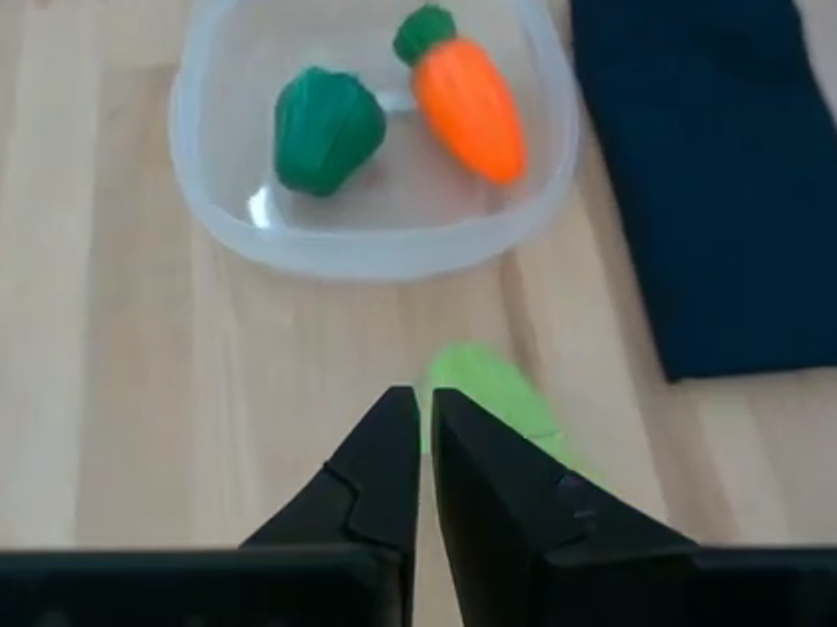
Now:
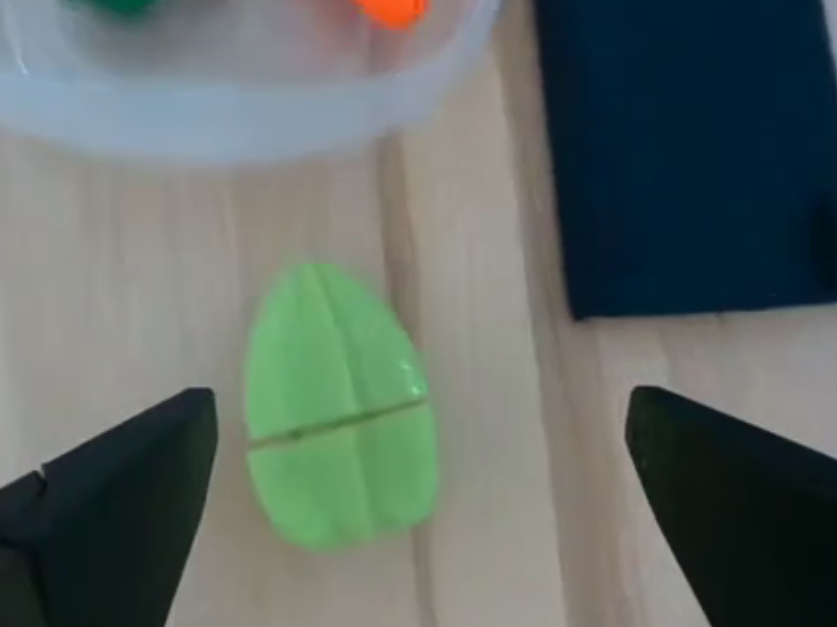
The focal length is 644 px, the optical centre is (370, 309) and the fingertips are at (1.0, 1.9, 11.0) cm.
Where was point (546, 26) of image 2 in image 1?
[614, 169]
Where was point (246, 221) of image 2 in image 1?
[409, 317]
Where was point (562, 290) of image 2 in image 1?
[656, 359]
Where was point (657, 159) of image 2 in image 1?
[716, 255]
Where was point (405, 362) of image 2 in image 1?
[541, 406]
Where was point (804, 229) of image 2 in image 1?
out of view
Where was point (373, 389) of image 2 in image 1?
[520, 424]
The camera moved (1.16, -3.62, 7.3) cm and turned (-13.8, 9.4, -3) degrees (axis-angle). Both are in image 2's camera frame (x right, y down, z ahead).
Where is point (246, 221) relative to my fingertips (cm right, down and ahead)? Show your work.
Same point in image 1: (409, 317)
Lens distortion: small
Without the rotation = (409, 317) rotated by (13.8, -9.4, 3) degrees = (306, 158)
Disparity in y = 158 - 221 = -63 px
Pixels from centre = 158 - 309 = -151 px
Depth = (focal length × move down - pixels from centre × move ahead) / disparity = (644 × (-3.62) - (-151) × 7.3) / (-63) = (-2331.28 - (-1102.3)) / (-63) = -1228.98 / (-63) = 19.5 cm
Right of the camera = (x - centre x) × depth / focal length = (246 - 370) × 19.5 / 644 = -3.8 cm
Down from the camera = (y - centre y) × depth / focal length = (221 - 309) × 19.5 / 644 = -2.7 cm
Offset = (right, down, depth) - fingertips = (-3.8, -2.7, 19.5) - (1.0, 1.9, 11.0) = (-4.8, -4.6, 8.5) cm
Between the fingers? no
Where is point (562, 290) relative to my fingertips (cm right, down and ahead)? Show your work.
Same point in image 1: (656, 359)
Lens distortion: small
Without the rotation = (656, 359) rotated by (13.8, -9.4, 3) degrees = (540, 216)
Disparity in y = 216 - 290 = -74 px
Pixels from centre = 216 - 309 = -93 px
Depth = (focal length × move down - pixels from centre × move ahead) / disparity = (644 × (-3.62) - (-93) × 7.3) / (-74) = (-2331.28 - (-678.9)) / (-74) = -1652.38 / (-74) = 22.3 cm
Right of the camera = (x - centre x) × depth / focal length = (562 - 370) × 22.3 / 644 = 6.6 cm
Down from the camera = (y - centre y) × depth / focal length = (290 - 309) × 22.3 / 644 = -0.7 cm
Offset = (right, down, depth) - fingertips = (6.6, -0.7, 22.3) - (1.0, 1.9, 11.0) = (5.6, -2.6, 11.3) cm
Between the fingers? no
